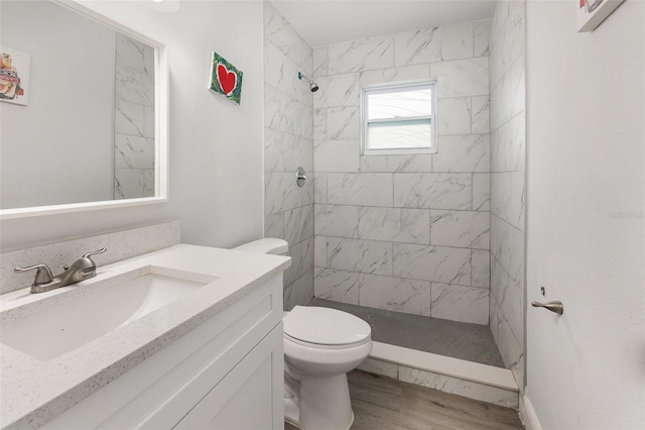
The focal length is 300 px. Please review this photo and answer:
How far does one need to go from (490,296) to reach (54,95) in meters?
2.89

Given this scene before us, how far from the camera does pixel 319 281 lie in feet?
9.98

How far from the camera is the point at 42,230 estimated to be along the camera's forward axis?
0.93 m

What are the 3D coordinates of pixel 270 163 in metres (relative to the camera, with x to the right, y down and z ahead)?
(-0.38, -0.38, 2.22)

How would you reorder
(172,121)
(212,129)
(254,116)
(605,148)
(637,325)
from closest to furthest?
(637,325) → (605,148) → (172,121) → (212,129) → (254,116)

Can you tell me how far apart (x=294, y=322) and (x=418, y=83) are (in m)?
2.24

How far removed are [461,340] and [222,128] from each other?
7.31 feet

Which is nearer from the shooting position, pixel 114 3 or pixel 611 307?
pixel 611 307

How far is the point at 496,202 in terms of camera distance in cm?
224

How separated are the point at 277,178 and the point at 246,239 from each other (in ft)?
1.94

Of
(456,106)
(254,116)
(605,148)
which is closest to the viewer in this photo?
(605,148)

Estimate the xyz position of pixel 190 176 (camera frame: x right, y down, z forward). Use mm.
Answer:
(-654, -193, 1505)

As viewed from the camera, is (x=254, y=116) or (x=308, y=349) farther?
(x=254, y=116)

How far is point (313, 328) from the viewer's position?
1.58m

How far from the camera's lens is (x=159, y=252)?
124 cm

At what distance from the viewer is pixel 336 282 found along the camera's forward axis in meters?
2.98

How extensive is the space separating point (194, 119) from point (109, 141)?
470mm

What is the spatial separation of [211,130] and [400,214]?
1.77 meters

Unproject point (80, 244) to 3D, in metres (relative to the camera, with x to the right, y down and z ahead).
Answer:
(-0.80, 0.10, 1.00)

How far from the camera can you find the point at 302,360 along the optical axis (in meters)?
1.45

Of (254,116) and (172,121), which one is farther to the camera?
(254,116)

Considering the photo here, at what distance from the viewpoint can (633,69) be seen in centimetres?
66

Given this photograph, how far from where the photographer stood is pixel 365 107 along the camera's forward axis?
287cm
